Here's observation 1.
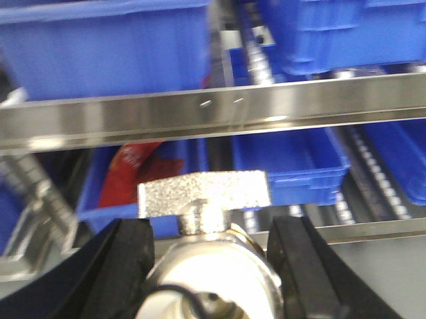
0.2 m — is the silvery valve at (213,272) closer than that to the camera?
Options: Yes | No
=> Yes
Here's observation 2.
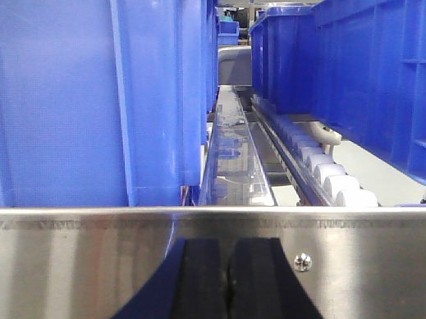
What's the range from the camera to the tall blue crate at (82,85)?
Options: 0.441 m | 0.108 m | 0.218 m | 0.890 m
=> 0.218 m
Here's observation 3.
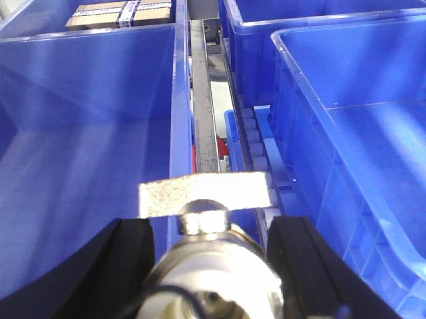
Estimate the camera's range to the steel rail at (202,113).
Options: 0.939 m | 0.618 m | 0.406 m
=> 0.618 m
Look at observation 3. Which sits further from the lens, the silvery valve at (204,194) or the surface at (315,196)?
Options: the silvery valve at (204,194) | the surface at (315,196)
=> the surface at (315,196)
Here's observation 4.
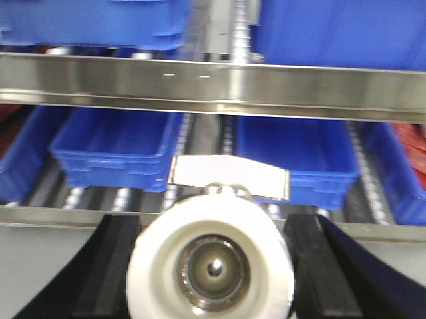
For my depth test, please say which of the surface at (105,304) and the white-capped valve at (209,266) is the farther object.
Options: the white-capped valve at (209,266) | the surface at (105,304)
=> the white-capped valve at (209,266)
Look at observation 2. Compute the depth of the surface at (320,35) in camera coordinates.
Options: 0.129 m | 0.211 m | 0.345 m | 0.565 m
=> 0.565 m
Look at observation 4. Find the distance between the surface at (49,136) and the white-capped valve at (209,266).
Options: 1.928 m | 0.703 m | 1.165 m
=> 1.165 m
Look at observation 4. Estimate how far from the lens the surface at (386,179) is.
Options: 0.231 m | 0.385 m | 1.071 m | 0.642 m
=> 1.071 m
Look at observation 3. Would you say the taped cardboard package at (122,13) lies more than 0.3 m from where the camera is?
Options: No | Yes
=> Yes
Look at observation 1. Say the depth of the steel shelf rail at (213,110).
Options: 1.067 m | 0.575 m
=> 0.575 m
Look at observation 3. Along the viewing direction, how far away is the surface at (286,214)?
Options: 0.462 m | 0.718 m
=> 0.462 m
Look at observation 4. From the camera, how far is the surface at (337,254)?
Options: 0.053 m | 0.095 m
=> 0.095 m
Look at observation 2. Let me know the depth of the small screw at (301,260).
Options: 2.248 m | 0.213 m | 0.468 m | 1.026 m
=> 0.213 m
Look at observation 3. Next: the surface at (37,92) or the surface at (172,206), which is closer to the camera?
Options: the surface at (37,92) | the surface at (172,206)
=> the surface at (172,206)
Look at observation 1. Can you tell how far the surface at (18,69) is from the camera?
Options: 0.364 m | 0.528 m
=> 0.528 m
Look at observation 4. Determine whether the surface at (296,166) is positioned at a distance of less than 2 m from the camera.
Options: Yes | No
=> Yes
